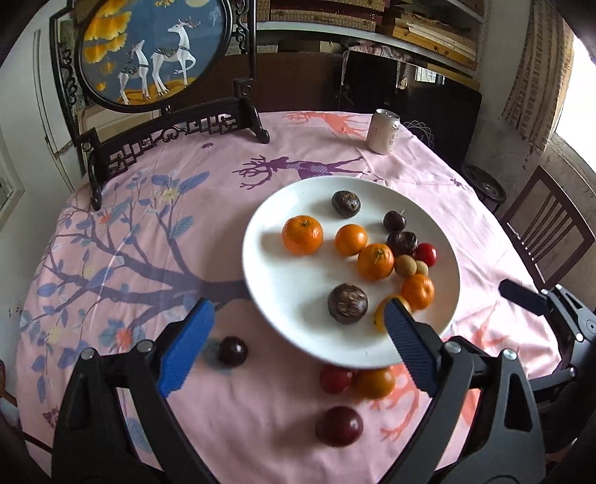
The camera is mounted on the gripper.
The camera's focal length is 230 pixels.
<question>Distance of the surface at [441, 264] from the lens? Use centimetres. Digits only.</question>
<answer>24.5</answer>
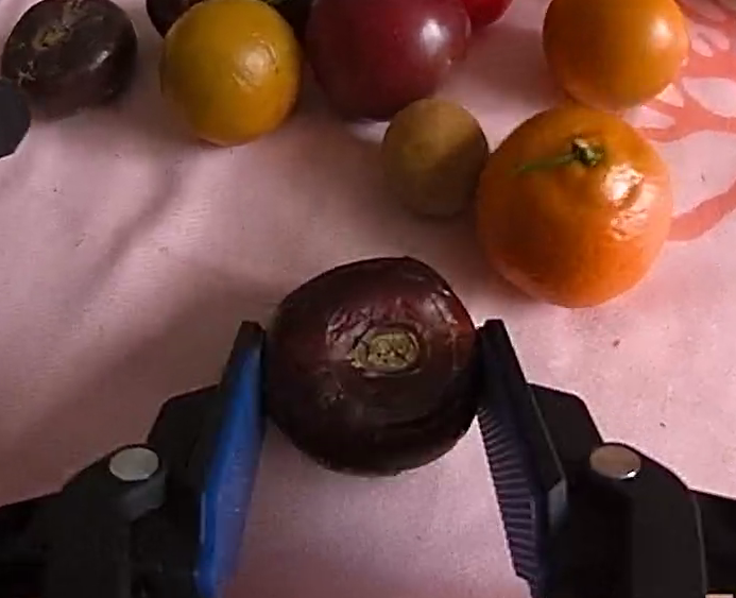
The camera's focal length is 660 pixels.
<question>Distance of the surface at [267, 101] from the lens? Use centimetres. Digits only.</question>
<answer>14.4</answer>
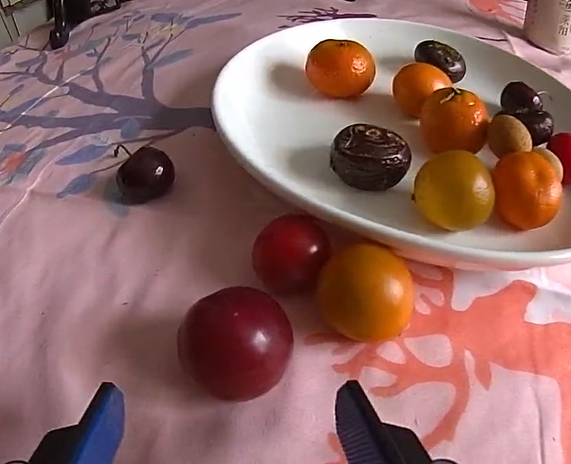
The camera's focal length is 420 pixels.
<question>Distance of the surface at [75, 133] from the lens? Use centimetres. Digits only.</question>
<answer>27.4</answer>
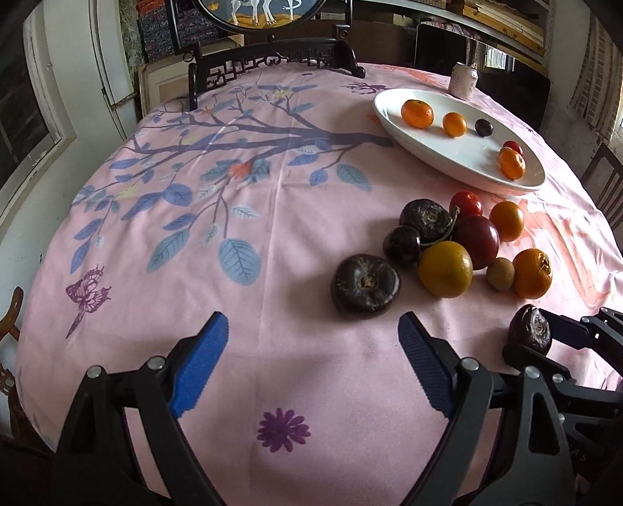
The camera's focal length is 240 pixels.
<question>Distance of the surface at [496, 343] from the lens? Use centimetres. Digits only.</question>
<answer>12.3</answer>
